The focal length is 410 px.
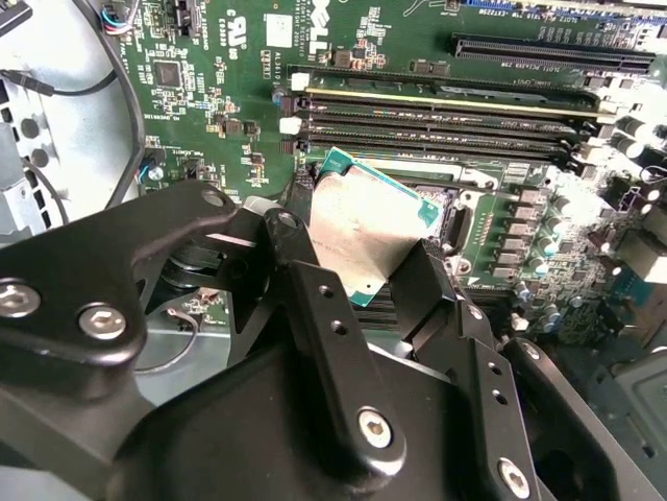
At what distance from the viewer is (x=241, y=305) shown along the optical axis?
11.4 cm

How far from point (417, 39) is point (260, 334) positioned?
0.15 metres

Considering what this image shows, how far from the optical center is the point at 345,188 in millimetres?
139

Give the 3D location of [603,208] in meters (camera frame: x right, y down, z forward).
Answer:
(0.156, -0.023, 0.234)

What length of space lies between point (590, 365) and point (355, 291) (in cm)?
21.8

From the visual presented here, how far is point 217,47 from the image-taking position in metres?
0.19

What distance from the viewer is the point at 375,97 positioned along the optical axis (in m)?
0.19

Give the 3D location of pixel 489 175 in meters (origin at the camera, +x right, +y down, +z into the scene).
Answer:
(0.085, -0.039, 0.222)

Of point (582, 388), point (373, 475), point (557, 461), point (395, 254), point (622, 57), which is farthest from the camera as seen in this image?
point (582, 388)

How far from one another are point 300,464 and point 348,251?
9.4 cm

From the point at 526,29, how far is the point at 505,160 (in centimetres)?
6.2

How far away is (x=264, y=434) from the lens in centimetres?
6.2

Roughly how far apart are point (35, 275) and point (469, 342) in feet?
0.30

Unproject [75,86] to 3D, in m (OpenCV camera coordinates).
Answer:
(-0.129, -0.081, 0.205)

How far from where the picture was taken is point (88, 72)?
202 mm

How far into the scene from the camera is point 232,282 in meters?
0.11

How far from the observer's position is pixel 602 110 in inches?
7.50

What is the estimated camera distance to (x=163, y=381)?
24.6 cm

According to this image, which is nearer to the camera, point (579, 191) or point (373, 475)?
point (373, 475)

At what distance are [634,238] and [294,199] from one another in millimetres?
211

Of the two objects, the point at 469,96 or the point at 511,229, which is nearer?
the point at 469,96

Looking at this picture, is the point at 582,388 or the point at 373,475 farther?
the point at 582,388

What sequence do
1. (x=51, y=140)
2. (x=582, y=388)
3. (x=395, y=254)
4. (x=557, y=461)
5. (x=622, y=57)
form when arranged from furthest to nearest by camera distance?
(x=582, y=388)
(x=51, y=140)
(x=622, y=57)
(x=395, y=254)
(x=557, y=461)
